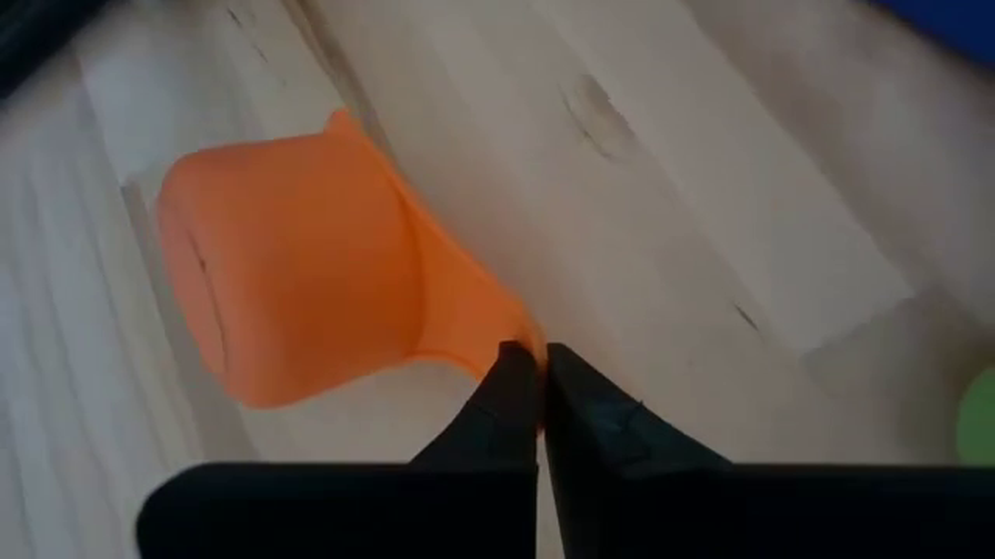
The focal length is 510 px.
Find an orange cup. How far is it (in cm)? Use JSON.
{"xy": [297, 277], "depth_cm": 12.1}
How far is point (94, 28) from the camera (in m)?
0.289
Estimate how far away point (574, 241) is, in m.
0.184
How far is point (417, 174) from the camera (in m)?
0.208
